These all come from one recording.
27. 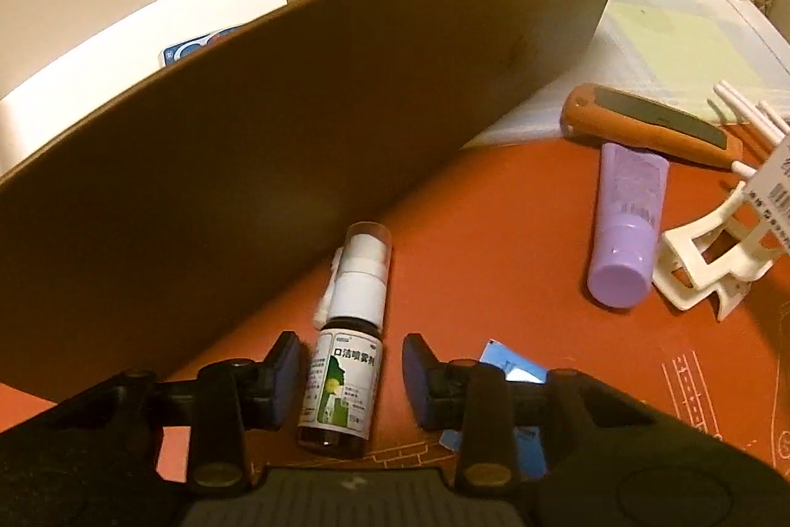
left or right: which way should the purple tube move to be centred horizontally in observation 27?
left
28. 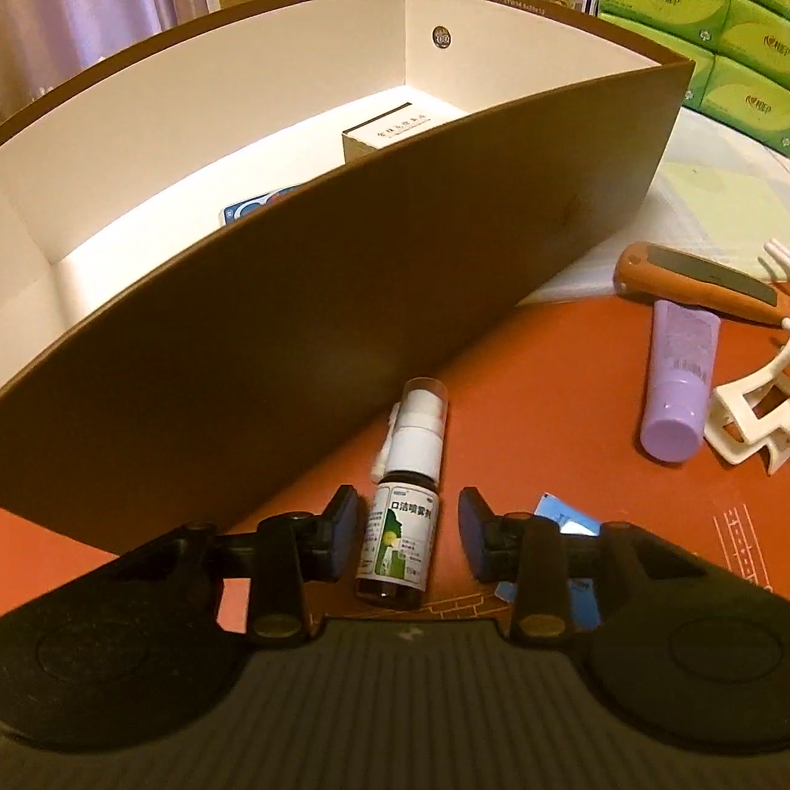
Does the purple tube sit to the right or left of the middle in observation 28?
right
